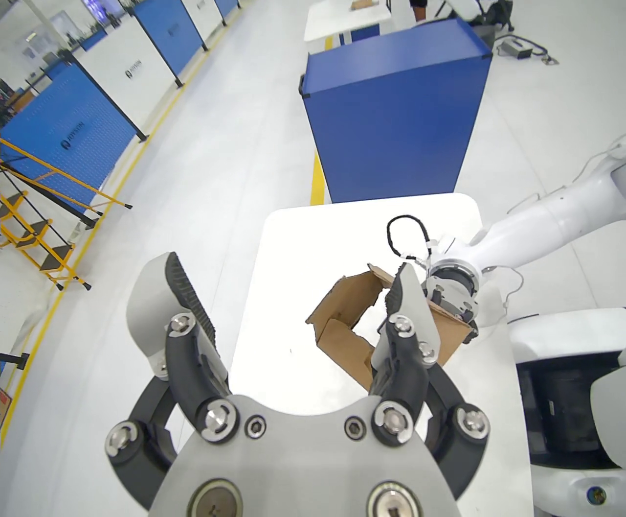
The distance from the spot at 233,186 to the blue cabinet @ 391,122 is 1484 mm.
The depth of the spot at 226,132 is 2472 mm.
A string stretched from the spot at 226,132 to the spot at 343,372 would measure 2739 mm.
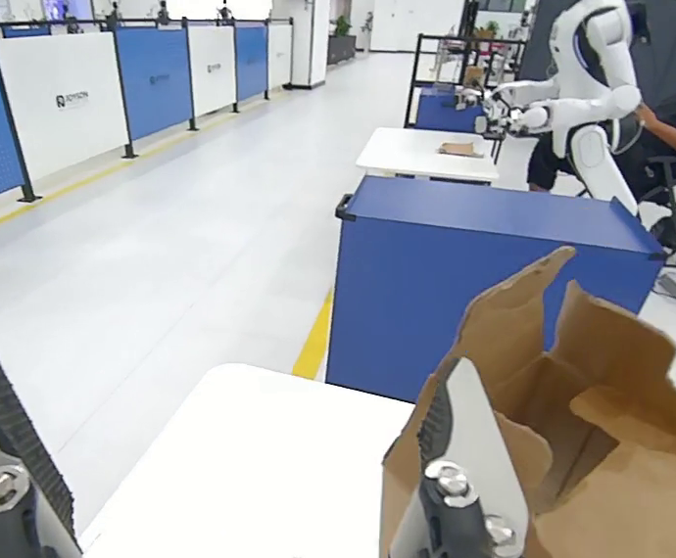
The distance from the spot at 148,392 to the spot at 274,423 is 1174 mm.
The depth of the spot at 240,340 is 1981 mm.
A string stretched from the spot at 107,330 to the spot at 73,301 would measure 352 mm.
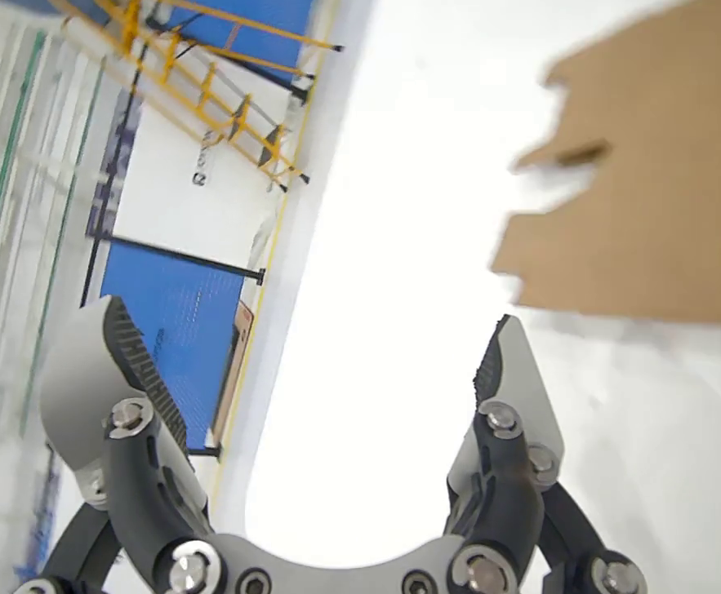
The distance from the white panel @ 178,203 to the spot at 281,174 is 797 mm.
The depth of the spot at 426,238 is 308 mm.
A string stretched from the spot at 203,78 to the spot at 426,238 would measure 2826 mm.
